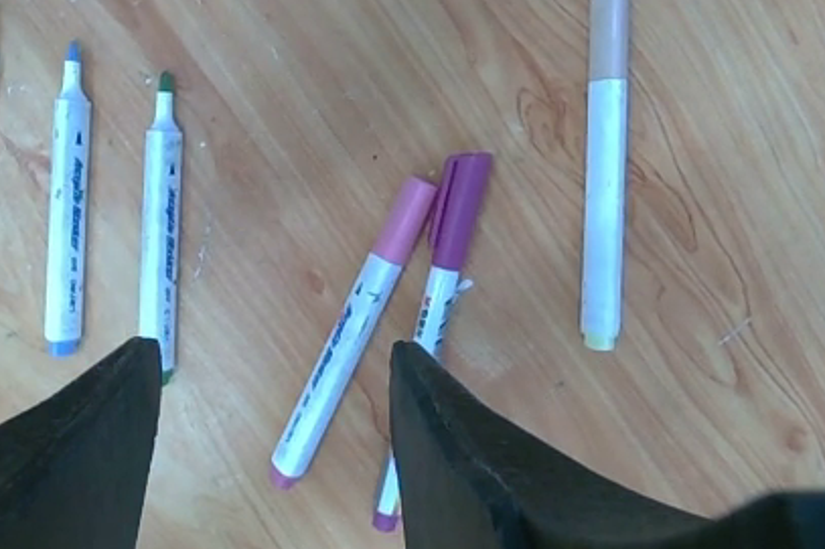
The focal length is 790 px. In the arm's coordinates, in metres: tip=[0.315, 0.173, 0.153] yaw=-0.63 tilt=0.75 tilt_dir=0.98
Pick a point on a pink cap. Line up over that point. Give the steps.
Pink cap: at (408, 213)
Going straight down, the gripper lands at: (304, 269)
Gap right in the picture ≈ 0.037 m
Gap up in the picture ≈ 0.021 m
Picture right, in the arm's axes = (cos(yaw), sin(yaw)) = (cos(-0.63), sin(-0.63)) = (0.808, -0.589)
Picture up, in the arm's axes = (-sin(yaw), cos(yaw)) = (0.589, 0.808)
Move = gap right × picture right + gap up × picture up = 0.037 × (0.808, -0.589) + 0.021 × (0.589, 0.808) = (0.042, -0.005) m
Target = tip + move = (0.315, 0.173) + (0.042, -0.005) = (0.357, 0.168) m
Length of the move = √(0.042² + (-0.005)²) = 0.042 m
Already lined up (within 0.02 m)? 0.042 ≥ 0.02, so no
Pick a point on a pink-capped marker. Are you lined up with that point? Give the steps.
Pink-capped marker: at (315, 410)
Going straight down, the gripper lands at: (304, 269)
Gap right in the picture ≈ 0.004 m
Gap up in the picture ≈ -0.050 m
Picture right, in the arm's axes = (cos(yaw), sin(yaw)) = (cos(-0.63), sin(-0.63)) = (0.808, -0.589)
Picture up, in the arm's axes = (-sin(yaw), cos(yaw)) = (0.589, 0.808)
Move = gap right × picture right + gap up × picture up = 0.004 × (0.808, -0.589) + (-0.050) × (0.589, 0.808) = (-0.026, -0.043) m
Target = tip + move = (0.315, 0.173) + (-0.026, -0.043) = (0.289, 0.130) m
Length of the move = √((-0.026)² + (-0.043)²) = 0.050 m
Lined up (within 0.02 m)? 0.050 ≥ 0.02, so no
